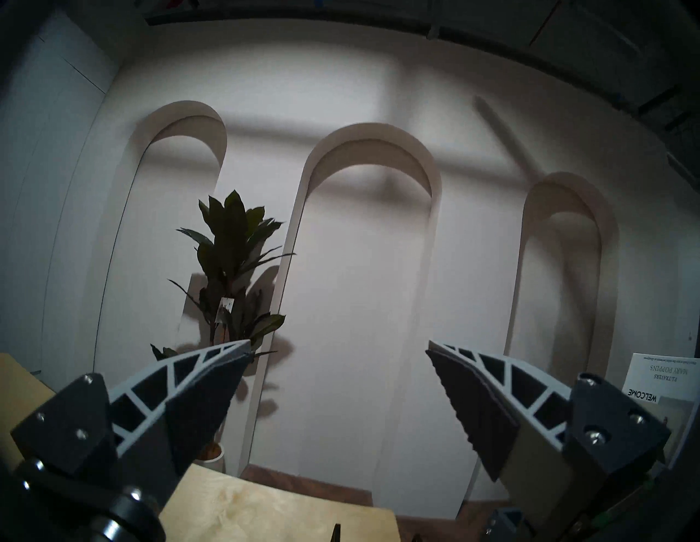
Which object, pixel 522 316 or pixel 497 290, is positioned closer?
pixel 497 290

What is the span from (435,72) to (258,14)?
1444 mm

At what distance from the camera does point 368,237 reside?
1.644m

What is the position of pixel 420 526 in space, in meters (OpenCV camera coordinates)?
(0.413, 1.427, 1.216)

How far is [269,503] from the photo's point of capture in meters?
0.443

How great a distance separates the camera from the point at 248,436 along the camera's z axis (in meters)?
1.437

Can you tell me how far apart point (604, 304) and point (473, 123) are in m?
1.474

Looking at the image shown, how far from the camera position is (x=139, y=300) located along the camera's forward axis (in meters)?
1.623

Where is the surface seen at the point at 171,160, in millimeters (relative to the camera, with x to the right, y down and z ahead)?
(-1227, -770, 1719)

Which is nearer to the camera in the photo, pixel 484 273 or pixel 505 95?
pixel 484 273

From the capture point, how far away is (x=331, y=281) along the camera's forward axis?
1.623m

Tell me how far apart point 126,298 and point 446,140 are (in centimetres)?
230.5

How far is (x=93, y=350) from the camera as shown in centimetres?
158.2

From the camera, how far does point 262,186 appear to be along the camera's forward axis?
1.489 m

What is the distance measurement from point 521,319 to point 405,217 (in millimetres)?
976

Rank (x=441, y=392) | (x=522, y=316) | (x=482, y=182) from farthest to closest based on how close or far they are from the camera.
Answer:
(x=522, y=316), (x=482, y=182), (x=441, y=392)

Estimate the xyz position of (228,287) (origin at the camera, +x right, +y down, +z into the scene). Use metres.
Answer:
(-0.577, 0.087, 1.281)

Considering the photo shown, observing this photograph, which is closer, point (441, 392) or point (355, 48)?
point (441, 392)

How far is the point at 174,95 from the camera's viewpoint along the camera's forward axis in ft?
5.156

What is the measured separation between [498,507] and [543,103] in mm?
2721

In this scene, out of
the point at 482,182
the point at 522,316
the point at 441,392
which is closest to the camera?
the point at 441,392

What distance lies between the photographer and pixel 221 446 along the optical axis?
1326 millimetres

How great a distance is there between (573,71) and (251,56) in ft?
7.913
